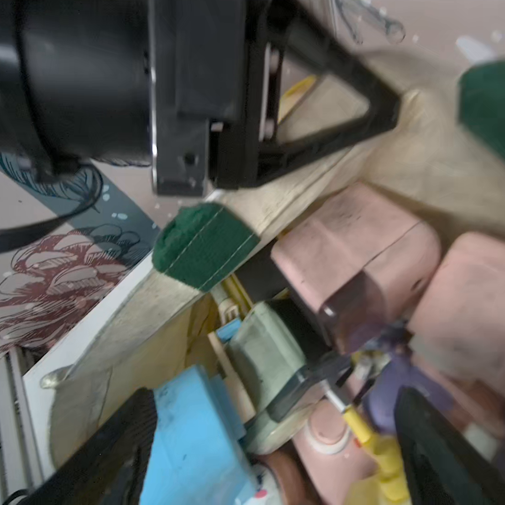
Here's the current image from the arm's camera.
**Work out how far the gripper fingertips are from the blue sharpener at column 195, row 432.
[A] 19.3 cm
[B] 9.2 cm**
B

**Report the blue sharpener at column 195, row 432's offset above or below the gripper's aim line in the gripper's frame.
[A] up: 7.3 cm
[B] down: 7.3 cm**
B

